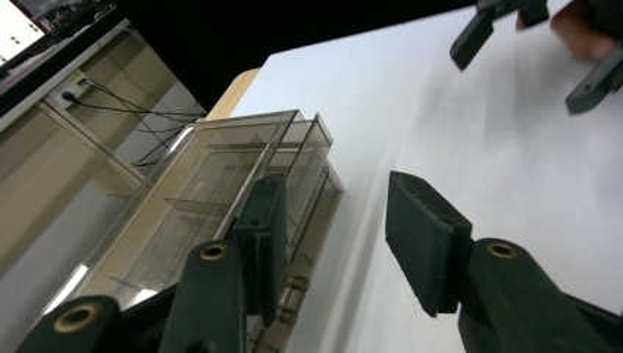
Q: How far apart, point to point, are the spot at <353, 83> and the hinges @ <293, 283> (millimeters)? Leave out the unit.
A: 283
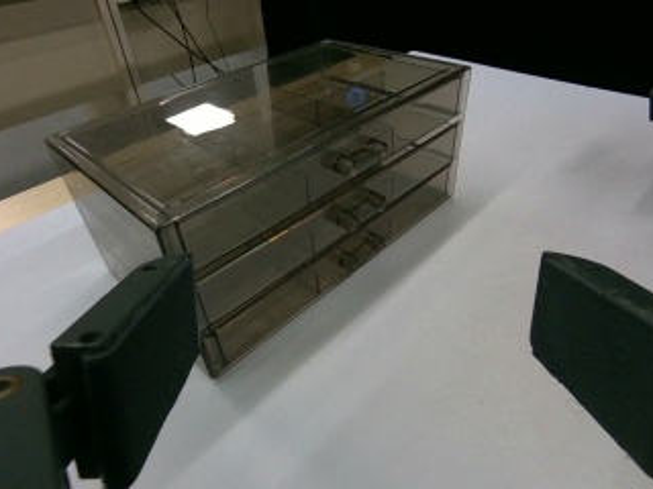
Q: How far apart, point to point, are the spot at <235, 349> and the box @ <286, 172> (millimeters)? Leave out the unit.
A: 100
